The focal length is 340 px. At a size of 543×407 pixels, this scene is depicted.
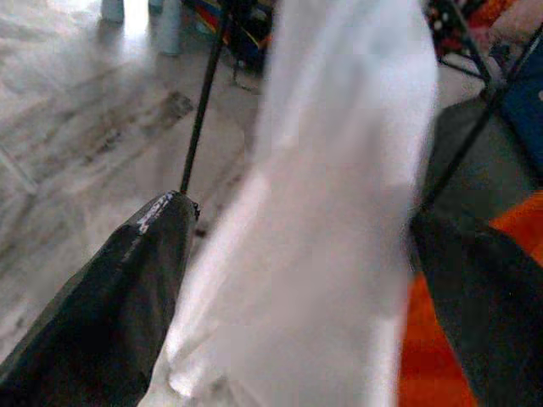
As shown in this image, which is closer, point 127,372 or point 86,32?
point 127,372

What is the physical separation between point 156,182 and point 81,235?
8.53 inches

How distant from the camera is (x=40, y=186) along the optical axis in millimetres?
803

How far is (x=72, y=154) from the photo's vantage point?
2.853 feet

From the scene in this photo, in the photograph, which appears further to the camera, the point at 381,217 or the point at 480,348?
the point at 381,217

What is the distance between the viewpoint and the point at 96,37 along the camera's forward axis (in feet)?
3.73

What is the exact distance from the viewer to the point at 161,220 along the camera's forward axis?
0.08 meters

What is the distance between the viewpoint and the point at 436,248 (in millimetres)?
87

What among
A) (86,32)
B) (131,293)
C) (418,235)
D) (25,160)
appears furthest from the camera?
(86,32)

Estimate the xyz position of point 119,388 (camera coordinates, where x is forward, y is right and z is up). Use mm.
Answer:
(62, -27, -34)

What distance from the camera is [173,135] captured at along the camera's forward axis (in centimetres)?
99.7

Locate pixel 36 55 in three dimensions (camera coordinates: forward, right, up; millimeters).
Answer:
(1016, -694, 424)

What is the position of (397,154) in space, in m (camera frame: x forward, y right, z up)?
(0.098, 0.036, 0.013)

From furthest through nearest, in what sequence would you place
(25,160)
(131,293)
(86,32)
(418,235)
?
1. (86,32)
2. (25,160)
3. (418,235)
4. (131,293)

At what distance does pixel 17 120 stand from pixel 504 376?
1097mm

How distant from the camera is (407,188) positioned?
97 millimetres

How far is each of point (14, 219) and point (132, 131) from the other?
14.17 inches

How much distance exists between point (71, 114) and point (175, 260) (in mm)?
1026

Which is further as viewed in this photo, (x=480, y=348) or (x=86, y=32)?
(x=86, y=32)

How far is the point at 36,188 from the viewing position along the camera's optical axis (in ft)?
2.61

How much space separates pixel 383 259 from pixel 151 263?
6.2 centimetres

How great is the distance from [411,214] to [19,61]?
1.24 m

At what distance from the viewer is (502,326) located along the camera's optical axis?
2.50 inches
